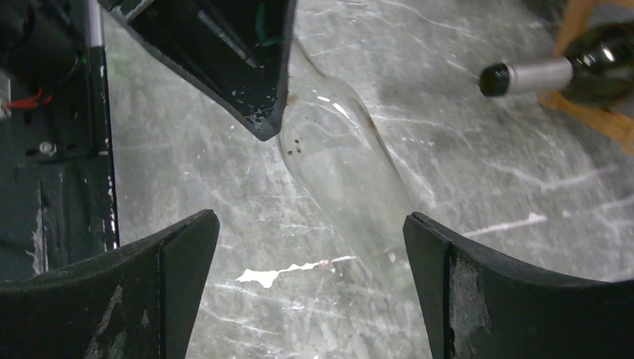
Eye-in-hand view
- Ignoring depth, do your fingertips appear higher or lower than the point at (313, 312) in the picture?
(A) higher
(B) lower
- A
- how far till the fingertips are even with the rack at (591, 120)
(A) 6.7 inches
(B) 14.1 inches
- A
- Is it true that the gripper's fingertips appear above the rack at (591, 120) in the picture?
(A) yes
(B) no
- B
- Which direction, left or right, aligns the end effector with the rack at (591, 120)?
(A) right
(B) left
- A
